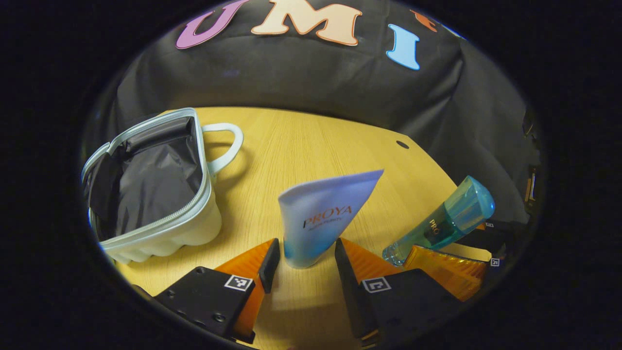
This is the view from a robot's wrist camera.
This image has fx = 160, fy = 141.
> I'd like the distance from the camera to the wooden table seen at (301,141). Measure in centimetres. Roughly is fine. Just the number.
33
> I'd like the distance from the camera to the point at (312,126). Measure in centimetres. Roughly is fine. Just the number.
40
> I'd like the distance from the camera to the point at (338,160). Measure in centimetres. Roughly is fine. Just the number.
30
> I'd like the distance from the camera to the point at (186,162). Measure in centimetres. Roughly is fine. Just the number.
19
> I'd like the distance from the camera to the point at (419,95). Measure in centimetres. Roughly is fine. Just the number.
40
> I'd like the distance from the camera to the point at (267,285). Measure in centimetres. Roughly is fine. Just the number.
8
